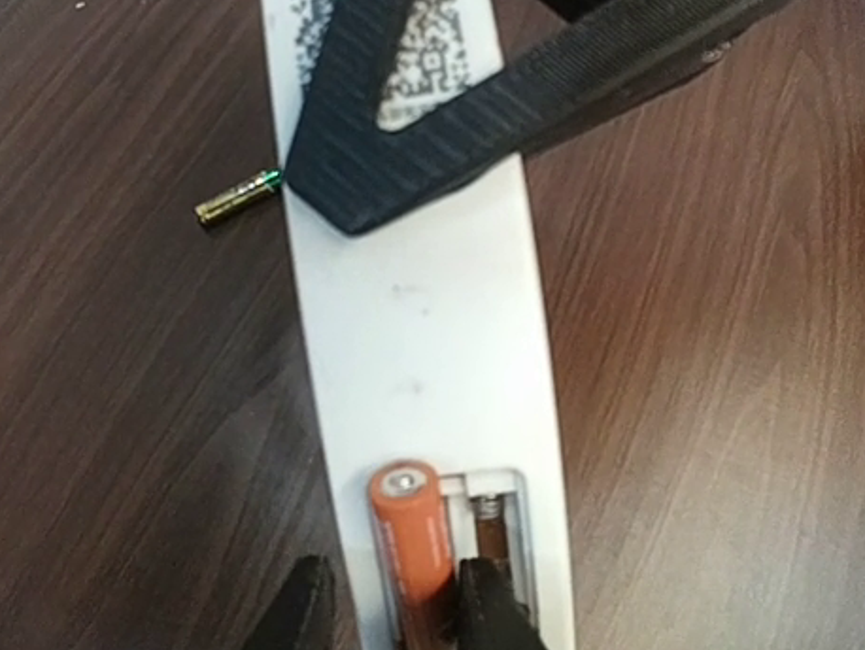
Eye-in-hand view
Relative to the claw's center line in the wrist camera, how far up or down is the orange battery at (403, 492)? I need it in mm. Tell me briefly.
That's 20 millimetres up, gripper frame.
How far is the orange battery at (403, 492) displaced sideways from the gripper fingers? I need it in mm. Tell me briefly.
Close to 1 millimetre to the right.
